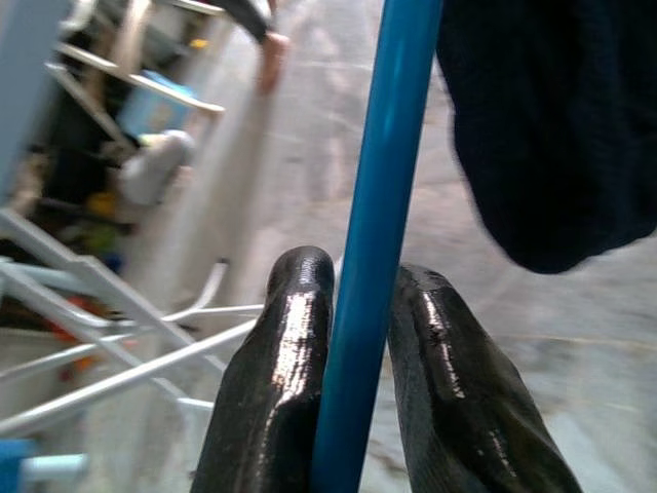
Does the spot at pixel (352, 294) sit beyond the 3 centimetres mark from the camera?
Yes
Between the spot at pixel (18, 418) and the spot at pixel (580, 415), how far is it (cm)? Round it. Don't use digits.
Seventy-five centimetres
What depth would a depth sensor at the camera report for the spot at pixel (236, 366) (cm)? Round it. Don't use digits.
Seven centimetres
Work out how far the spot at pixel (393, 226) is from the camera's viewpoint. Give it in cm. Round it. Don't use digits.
Six centimetres
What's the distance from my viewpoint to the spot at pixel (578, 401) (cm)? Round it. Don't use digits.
Sixty-three centimetres
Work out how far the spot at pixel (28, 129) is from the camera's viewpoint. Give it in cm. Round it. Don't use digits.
Thirty-seven centimetres
